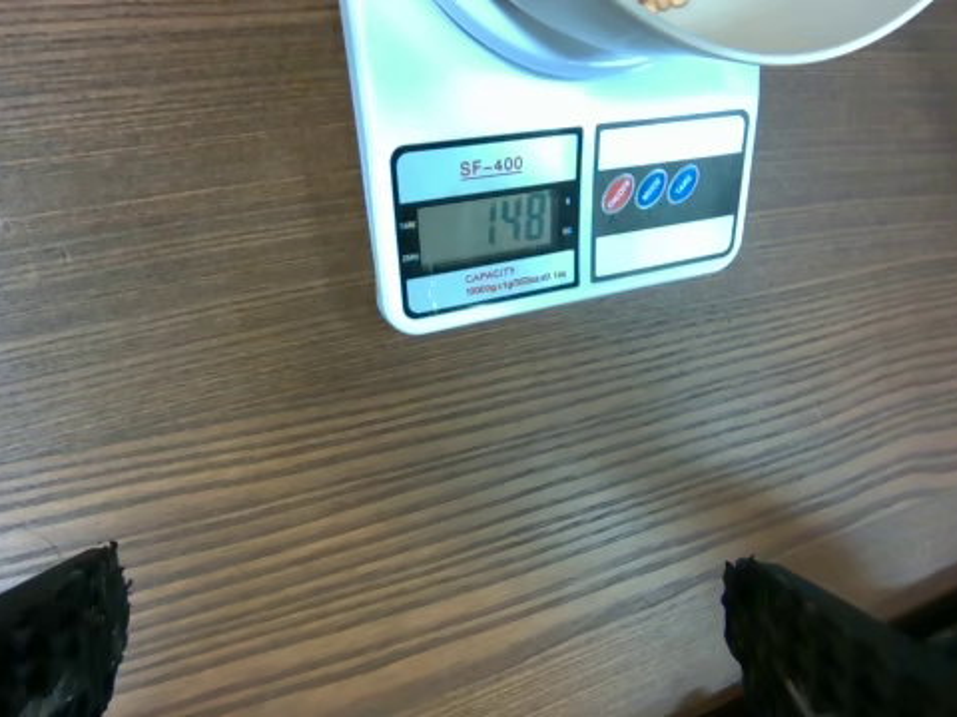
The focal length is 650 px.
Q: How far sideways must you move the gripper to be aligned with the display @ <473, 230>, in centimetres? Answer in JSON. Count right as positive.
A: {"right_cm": 1.0}
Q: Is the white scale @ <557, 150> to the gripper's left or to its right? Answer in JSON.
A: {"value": "right"}
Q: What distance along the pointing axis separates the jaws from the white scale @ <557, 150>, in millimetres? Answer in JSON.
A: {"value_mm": 152}
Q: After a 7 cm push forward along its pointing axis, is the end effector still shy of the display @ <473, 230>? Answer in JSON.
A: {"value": true}
